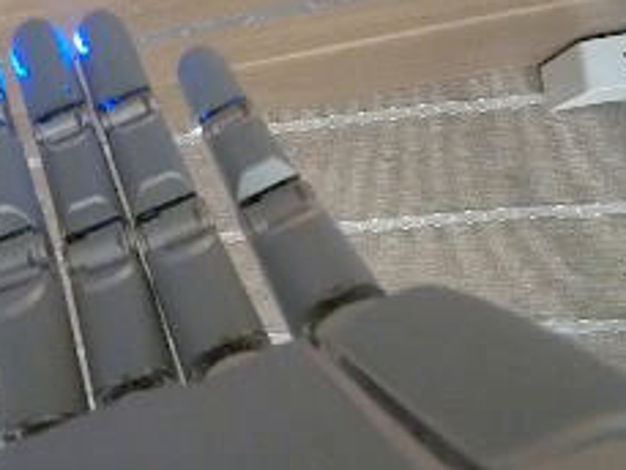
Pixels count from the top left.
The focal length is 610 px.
what's the real distance the spot at pixel (x=334, y=244) to the spot at pixel (x=575, y=285) -> Estimated: 65.1 cm.
The spot at pixel (x=564, y=263) — depth? -> Depth: 71.7 cm.
Report the point-to-point distance between the spot at pixel (x=449, y=230) and the spot at pixel (x=564, y=263). -> I get 10.6 cm.
Quick one: depth of the spot at pixel (x=583, y=91)? -> It's roughly 65.3 cm from the lens.
The spot at pixel (x=449, y=230) is less than 89 cm from camera, true? Reply YES or NO. -> YES.
What's the camera depth reading for the spot at pixel (x=334, y=244)? -> Estimated at 11.1 cm.
How far back from the lens is the spot at pixel (x=9, y=236)? -> I'd say 9.9 cm.
Tell me the distance from the viewpoint to the spot at pixel (x=575, y=285). -> Approximately 71.7 cm.
